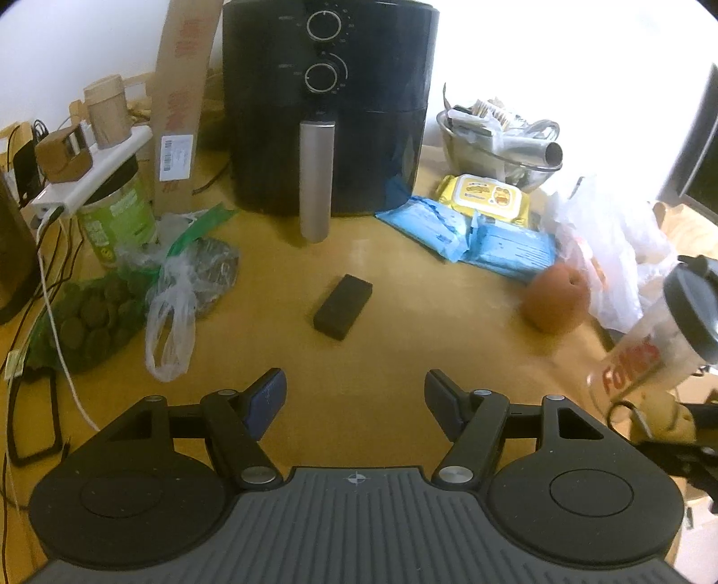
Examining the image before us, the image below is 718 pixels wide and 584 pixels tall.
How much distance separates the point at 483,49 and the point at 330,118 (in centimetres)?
47.0

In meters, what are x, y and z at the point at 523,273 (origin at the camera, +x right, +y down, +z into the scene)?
(0.205, -0.032, 0.374)

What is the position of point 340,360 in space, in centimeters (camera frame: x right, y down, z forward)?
(-1.5, 5.5, 30.6)

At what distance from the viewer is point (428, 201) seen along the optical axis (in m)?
0.46

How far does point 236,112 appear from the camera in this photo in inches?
12.60

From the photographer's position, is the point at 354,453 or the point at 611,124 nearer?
the point at 354,453

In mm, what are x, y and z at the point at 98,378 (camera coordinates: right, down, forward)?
(-260, 79, 259)

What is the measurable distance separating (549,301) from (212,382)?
34.5 centimetres

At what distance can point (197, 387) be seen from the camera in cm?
27.2

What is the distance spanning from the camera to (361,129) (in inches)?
13.09

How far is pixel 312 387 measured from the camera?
285 mm

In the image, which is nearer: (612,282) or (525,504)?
(525,504)

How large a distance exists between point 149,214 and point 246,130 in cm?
16.0

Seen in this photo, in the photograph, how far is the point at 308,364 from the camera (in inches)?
11.79

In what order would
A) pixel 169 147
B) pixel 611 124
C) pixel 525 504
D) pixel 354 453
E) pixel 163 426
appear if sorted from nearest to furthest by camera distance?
pixel 525 504 < pixel 163 426 < pixel 354 453 < pixel 169 147 < pixel 611 124

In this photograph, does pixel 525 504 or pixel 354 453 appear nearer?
pixel 525 504

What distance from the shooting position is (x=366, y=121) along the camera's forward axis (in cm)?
32.6

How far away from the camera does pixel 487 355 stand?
321 millimetres

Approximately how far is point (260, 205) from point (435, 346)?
0.28m

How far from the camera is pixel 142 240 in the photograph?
0.35 m

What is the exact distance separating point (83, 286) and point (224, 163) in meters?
0.32

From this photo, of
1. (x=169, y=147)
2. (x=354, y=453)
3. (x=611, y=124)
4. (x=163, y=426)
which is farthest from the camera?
(x=611, y=124)

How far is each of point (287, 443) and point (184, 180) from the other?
333 mm
